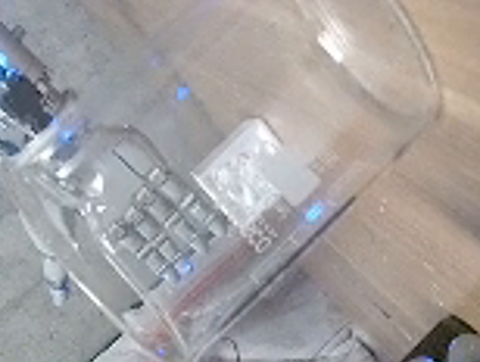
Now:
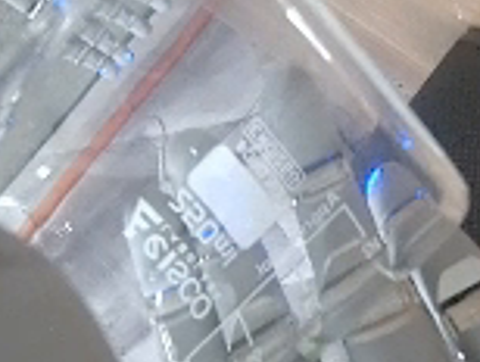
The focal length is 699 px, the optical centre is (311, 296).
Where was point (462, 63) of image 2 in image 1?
[436, 341]
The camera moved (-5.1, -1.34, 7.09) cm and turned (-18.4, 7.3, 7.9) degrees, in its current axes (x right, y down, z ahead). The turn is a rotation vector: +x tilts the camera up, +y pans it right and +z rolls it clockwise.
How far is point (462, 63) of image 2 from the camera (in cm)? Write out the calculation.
In image 1: (436, 341)
Lens distortion: small, but non-square pixels can throw off triangulation
Estimated depth ≈ 29.6 cm
